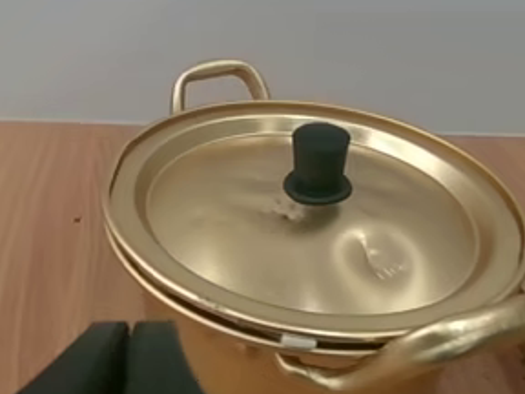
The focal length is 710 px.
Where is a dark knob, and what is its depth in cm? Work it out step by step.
Pixel: (316, 181)
Edge pixels: (318, 123), (318, 205)
Span in pixels = 205 - 123 = 82 px
True span ≈ 3.2 cm
Distance = focal length × true span / span in pixels = 710 × 3.2 / 82 = 27.7 cm
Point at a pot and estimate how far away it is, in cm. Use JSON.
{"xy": [329, 250], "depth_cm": 25.7}
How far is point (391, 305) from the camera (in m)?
0.24
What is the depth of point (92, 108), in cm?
48.7
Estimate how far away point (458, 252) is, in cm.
26.7
